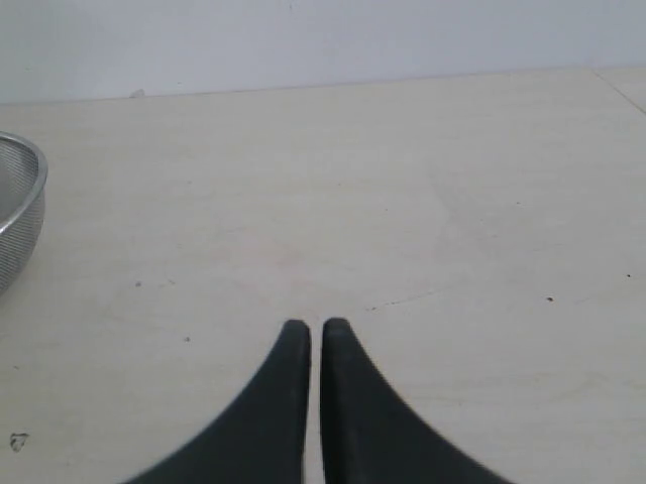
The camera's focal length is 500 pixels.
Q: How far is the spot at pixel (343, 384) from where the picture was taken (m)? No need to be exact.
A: It's 0.09 meters away.
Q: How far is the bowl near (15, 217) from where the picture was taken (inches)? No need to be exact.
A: 13 inches, roughly.
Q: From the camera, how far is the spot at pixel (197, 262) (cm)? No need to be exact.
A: 40 centimeters or so.
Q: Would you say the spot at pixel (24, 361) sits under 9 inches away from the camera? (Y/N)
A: N
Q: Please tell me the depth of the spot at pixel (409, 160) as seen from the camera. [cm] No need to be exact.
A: About 51 centimeters.
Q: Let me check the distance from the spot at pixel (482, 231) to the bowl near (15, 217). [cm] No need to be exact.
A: About 34 centimeters, straight-line.
